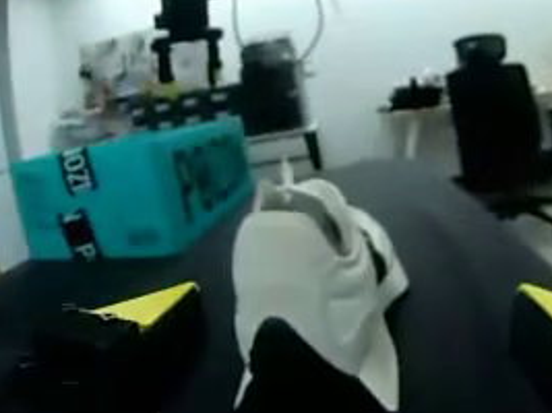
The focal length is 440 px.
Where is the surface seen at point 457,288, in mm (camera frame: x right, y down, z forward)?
(145, 72, 333)

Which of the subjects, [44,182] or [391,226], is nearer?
[391,226]

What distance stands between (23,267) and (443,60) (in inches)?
121.97

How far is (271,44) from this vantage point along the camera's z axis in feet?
9.116

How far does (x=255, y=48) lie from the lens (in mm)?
2808

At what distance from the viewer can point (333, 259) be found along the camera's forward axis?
0.696ft

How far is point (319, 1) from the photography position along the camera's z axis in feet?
9.534

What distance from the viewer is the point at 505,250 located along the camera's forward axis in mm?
373

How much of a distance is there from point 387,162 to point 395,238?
0.497 m

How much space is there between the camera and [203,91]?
9.636ft

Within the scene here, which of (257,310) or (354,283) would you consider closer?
(257,310)

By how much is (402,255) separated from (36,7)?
13.545ft

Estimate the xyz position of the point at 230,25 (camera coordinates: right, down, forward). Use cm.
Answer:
(-38.3, -135.0, 311.6)

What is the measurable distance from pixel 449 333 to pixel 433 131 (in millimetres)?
3040

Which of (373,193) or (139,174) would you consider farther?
(373,193)

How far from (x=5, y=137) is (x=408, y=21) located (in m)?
3.386

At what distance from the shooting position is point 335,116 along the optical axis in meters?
3.193

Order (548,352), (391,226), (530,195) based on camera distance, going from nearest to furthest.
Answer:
(548,352) → (391,226) → (530,195)

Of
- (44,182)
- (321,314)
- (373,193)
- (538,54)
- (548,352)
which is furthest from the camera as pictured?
(538,54)

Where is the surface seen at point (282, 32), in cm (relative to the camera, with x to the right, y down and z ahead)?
(1.9, -130.6, 311.0)

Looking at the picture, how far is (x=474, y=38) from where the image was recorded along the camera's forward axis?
181.8cm

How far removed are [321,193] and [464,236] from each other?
0.886ft

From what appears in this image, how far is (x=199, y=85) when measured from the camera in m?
2.933
